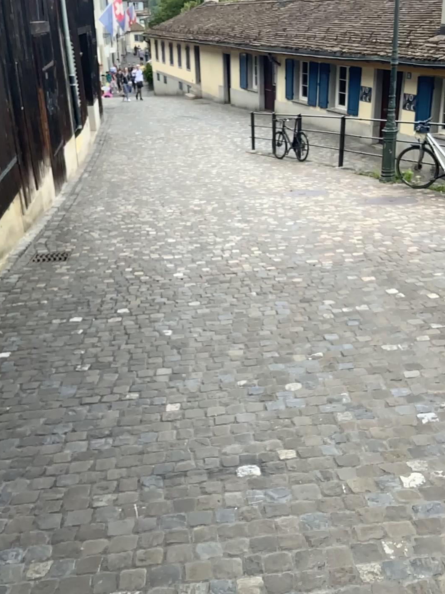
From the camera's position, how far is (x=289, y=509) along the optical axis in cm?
252

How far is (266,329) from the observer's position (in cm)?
448

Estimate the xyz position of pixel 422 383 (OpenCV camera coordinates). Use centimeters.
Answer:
(104, 45, 351)

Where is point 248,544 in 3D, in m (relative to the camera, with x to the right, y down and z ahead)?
(0.09, 0.86, 2.34)

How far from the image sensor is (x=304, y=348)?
412cm

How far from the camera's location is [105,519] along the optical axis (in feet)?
8.40

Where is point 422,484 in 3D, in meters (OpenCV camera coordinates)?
(0.77, 0.73, 2.59)

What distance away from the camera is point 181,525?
8.14 ft

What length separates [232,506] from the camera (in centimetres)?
257

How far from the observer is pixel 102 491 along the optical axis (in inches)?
108

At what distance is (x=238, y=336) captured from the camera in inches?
173

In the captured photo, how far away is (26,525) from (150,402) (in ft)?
3.59

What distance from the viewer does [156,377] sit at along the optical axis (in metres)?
3.86
